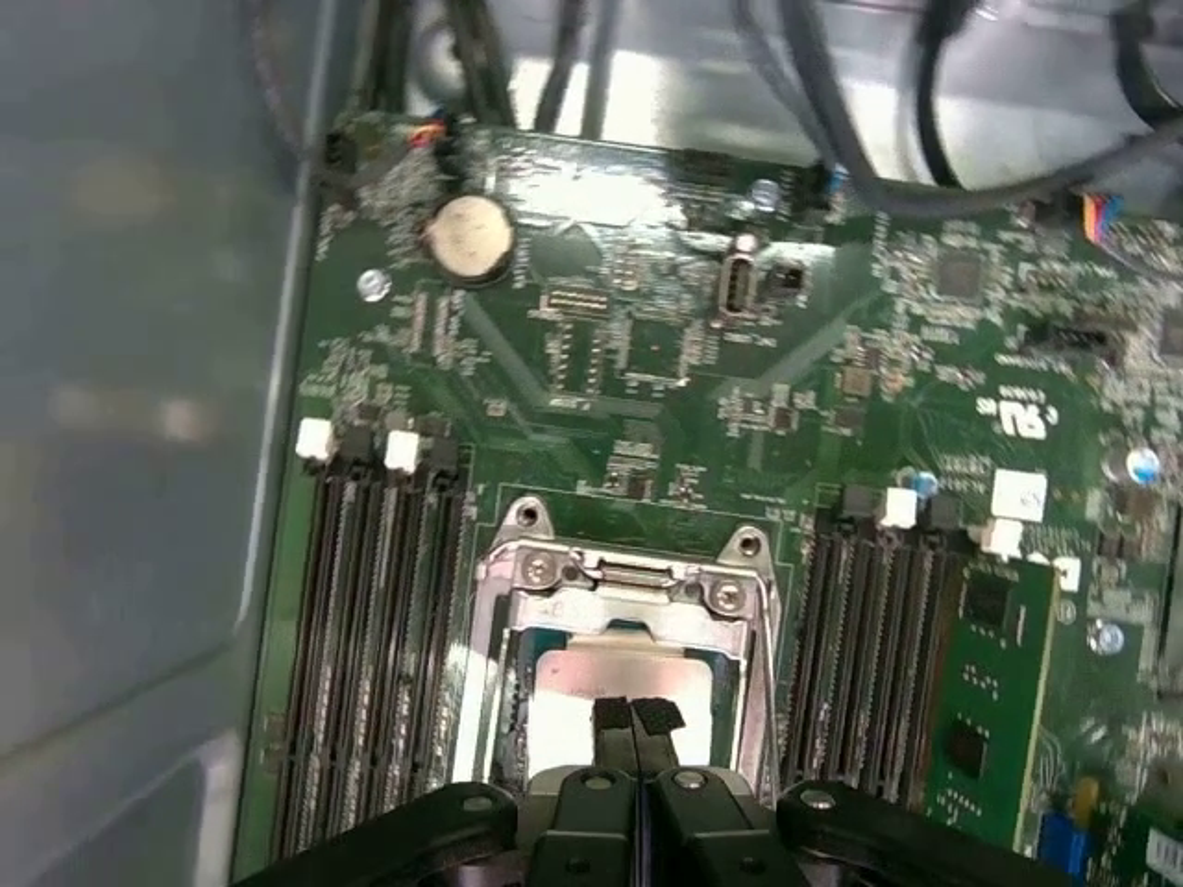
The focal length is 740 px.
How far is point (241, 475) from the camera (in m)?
0.169
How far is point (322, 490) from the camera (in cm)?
18.1
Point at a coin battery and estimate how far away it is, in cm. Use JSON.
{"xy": [466, 233], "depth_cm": 17.9}
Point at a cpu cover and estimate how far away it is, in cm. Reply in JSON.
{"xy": [490, 647], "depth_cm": 18.2}
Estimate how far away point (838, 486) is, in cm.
18.4
